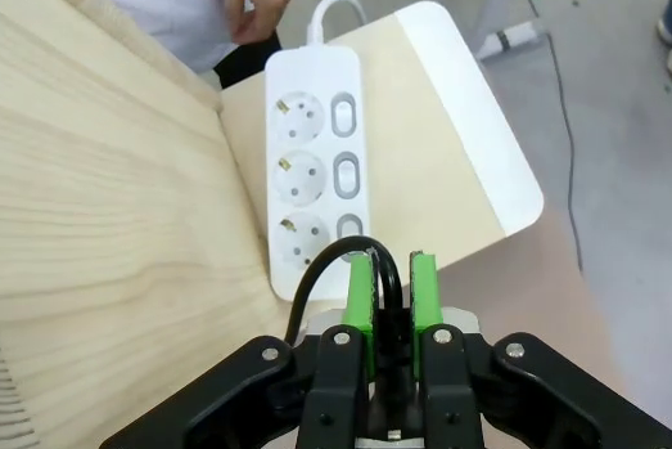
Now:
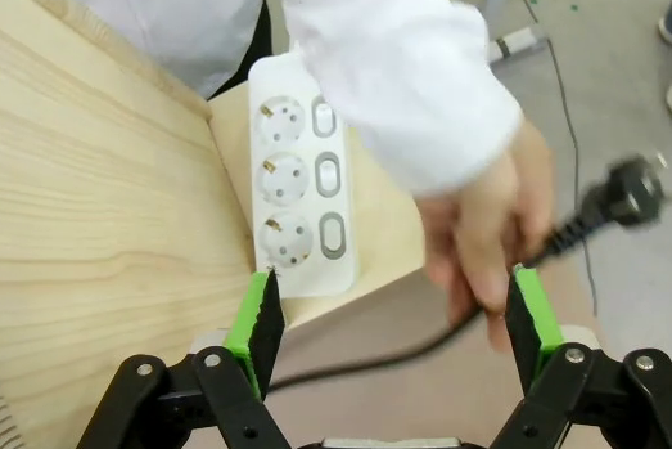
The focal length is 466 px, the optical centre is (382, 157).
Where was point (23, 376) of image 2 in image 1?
[63, 423]
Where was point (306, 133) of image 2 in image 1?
[325, 131]
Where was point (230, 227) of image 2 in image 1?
[244, 226]
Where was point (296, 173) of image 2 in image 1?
[312, 172]
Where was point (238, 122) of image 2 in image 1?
[251, 116]
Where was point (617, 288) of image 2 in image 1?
[608, 285]
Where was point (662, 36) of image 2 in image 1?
[661, 37]
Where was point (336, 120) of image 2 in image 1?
[356, 119]
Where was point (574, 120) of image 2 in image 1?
[572, 116]
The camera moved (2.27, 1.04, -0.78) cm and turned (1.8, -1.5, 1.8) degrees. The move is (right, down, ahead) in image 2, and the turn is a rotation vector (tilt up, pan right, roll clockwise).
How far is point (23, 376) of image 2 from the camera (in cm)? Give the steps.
Same point in image 1: (63, 423)
Lens distortion: too large to triangulate
Depth ~ 8.6 cm
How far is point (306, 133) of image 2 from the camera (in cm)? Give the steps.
Same point in image 1: (325, 131)
Lens distortion: small
With the camera's turn undone = (325, 131) rotated by (-1.8, 1.5, -1.8) degrees = (337, 147)
Parallax in x = 337 - 306 = 31 px
Pixels from centre = 337 - 382 = -45 px
Depth = (focal length * move right - pixels from centre * move ahead) / parallax = (466 * 2.27 - (-45) * (-0.78)) / 31 = (1057.82 - 35.1) / 31 = 1022.72 / 31 = 33.0 cm
